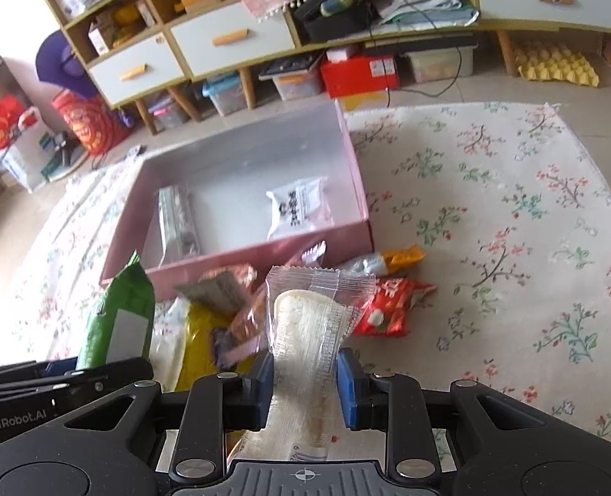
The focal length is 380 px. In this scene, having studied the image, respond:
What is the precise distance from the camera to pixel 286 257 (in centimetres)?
27.4

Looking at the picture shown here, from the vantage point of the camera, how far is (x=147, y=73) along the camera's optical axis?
107.9 cm

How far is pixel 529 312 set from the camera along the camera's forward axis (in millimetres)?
223

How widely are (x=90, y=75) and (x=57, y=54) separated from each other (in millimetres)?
192

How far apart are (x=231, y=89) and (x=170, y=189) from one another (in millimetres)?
886

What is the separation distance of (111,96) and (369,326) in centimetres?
133.4

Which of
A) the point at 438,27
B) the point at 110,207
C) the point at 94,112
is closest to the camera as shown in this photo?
the point at 110,207

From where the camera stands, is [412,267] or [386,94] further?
[386,94]

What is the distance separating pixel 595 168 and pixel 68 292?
0.579 meters

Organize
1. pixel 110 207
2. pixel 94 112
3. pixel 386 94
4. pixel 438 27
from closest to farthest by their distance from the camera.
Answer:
pixel 110 207 → pixel 438 27 → pixel 386 94 → pixel 94 112

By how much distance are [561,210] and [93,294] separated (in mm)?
466

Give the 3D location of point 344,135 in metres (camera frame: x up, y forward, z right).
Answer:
(0.114, 0.371, 0.039)

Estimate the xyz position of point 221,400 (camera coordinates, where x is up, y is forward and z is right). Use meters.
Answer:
(-0.034, 0.078, -0.019)

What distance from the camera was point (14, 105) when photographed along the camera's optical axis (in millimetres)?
1280

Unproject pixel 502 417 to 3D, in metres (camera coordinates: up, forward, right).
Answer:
(-0.038, 0.070, 0.044)

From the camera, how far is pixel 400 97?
0.992m

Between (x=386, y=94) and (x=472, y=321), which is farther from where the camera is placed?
(x=386, y=94)

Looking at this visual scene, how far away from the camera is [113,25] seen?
1018mm

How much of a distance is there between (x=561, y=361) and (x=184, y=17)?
1.160 meters

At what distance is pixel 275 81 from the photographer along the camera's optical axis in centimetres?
108.8

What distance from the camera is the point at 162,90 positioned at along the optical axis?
46.29 inches

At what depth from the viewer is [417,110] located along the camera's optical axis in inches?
15.91

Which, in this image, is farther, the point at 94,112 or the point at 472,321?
the point at 94,112
